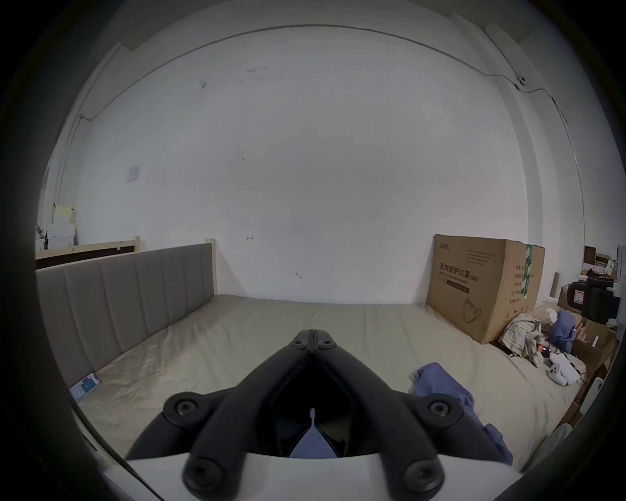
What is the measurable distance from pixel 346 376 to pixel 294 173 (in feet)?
3.905

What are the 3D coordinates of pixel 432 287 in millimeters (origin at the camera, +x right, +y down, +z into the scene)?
(836, 258, 1109)

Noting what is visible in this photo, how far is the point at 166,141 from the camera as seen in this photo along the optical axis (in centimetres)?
110.5

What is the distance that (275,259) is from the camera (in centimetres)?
116.9

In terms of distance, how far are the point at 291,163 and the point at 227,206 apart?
51.8 cm

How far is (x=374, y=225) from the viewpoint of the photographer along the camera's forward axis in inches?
44.41

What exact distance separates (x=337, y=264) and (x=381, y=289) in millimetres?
356

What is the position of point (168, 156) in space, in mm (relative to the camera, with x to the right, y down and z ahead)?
(-1242, -806, 1119)

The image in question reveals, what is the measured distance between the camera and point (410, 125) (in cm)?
103.8

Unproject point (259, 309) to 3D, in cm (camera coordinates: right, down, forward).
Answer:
(-30.9, 33.4, 99.1)

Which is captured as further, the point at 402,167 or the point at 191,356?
the point at 402,167

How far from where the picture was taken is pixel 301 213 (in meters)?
1.135

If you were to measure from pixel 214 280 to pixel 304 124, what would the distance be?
4.096 ft

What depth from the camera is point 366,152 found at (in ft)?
3.546

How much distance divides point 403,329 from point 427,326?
0.164 m

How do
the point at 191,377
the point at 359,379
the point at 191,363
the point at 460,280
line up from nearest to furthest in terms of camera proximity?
the point at 359,379
the point at 191,377
the point at 191,363
the point at 460,280

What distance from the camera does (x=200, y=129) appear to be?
1.094 meters

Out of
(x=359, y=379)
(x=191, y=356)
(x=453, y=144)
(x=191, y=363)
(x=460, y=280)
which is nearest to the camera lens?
(x=359, y=379)

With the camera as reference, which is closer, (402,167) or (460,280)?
(460,280)

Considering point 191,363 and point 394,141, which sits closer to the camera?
point 191,363

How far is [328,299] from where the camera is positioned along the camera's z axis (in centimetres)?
118.4

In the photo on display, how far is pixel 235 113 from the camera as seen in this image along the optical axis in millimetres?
1076

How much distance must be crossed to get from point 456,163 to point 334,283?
1320mm
